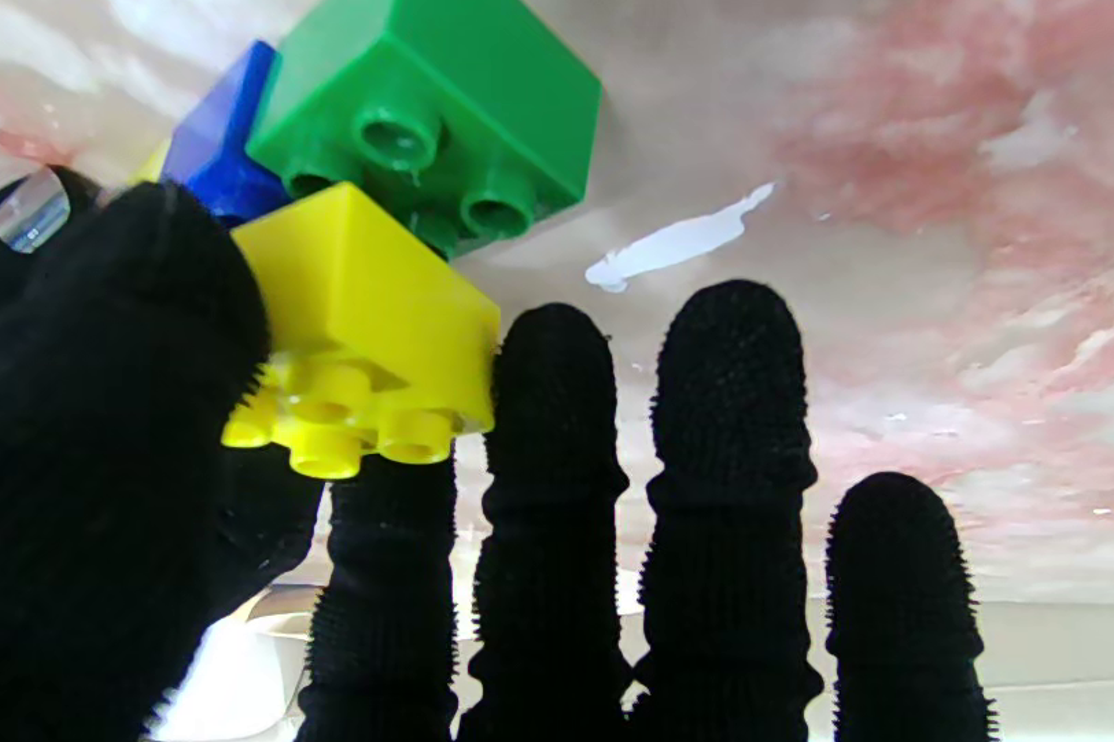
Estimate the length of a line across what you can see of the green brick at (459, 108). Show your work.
True span ≈ 4.4 cm
Edge pixels: (282, 41), (590, 159)
Span in pixels = √((590 − 282)² + (159 − 41)²) = 330 px
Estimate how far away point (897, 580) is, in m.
0.118
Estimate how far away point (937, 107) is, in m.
0.102
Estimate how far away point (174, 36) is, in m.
0.105
